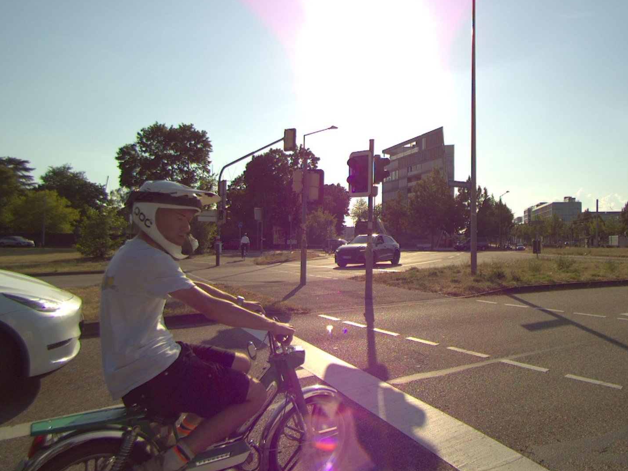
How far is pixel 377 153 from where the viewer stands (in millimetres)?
9654

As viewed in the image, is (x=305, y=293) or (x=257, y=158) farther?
(x=257, y=158)

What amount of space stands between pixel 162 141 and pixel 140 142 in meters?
3.44

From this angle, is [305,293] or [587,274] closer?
[305,293]

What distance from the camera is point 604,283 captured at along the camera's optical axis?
11.8 metres

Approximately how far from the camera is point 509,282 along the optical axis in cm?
1090

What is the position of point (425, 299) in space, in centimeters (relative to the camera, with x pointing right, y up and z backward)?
(235, -130, -899)

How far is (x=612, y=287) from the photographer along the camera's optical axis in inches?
425

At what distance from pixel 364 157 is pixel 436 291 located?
144 inches

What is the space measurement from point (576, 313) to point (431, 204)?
62.2 meters

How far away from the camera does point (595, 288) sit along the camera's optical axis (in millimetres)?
10657

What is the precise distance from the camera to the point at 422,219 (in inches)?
2713

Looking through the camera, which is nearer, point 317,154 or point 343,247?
point 343,247

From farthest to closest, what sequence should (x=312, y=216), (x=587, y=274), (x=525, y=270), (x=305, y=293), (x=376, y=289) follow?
(x=312, y=216) > (x=525, y=270) > (x=587, y=274) > (x=376, y=289) > (x=305, y=293)

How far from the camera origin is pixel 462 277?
1213cm

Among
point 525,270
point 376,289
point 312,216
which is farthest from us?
point 312,216

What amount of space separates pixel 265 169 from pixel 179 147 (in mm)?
13743

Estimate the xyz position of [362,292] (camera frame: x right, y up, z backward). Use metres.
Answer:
(1.12, -1.25, -9.92)

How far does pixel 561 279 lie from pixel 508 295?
3218 millimetres

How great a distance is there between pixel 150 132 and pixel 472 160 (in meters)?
65.6

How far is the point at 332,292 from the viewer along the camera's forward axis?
10.0 metres

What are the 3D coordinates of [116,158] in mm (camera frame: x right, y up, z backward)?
(-32248, 12163, -73840)

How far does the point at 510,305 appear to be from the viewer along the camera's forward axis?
823 centimetres
